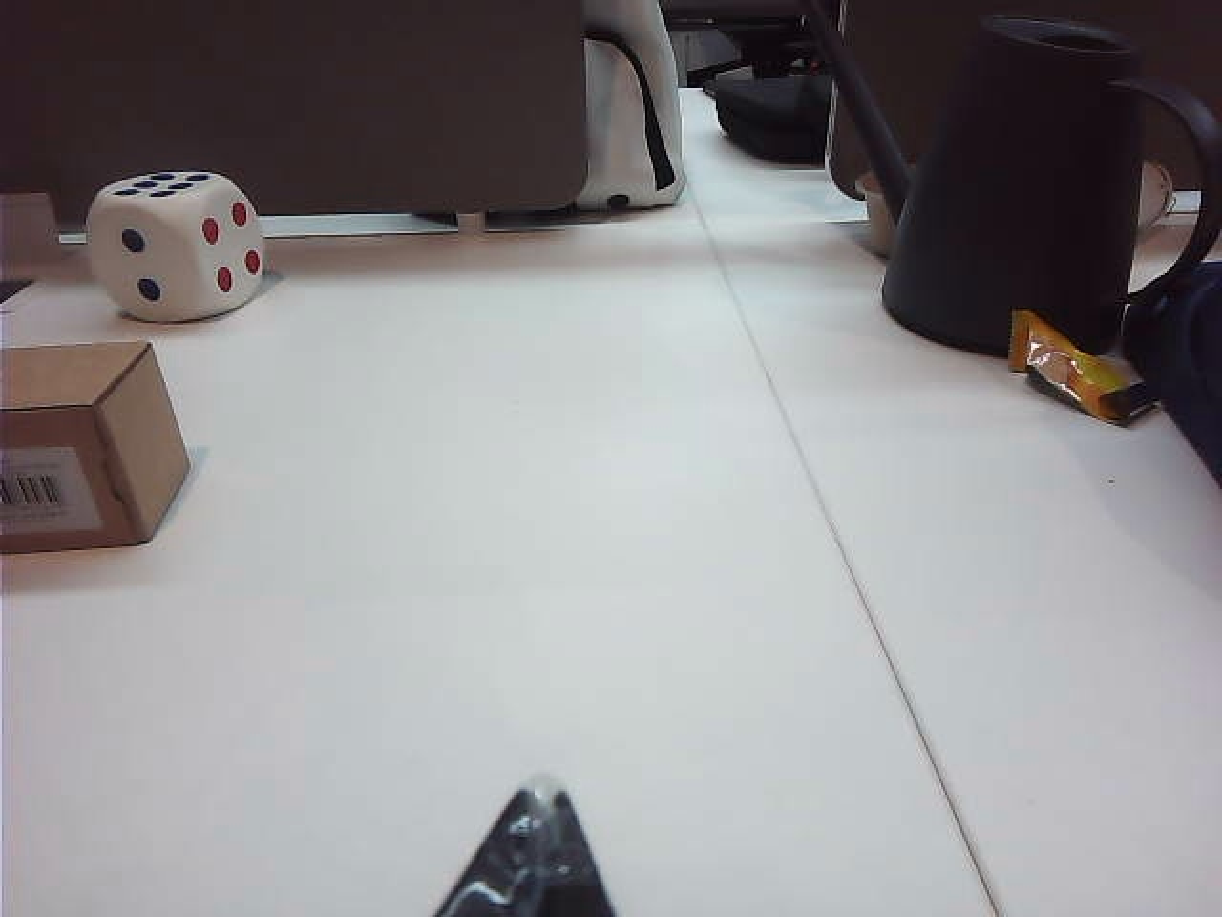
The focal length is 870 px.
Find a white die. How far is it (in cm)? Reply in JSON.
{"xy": [178, 241], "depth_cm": 55.0}
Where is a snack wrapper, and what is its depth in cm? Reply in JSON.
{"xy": [1074, 369], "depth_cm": 47.0}
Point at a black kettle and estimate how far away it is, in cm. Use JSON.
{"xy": [1022, 182], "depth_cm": 48.1}
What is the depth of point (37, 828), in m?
0.253
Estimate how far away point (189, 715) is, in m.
0.290
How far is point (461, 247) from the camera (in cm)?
71.5
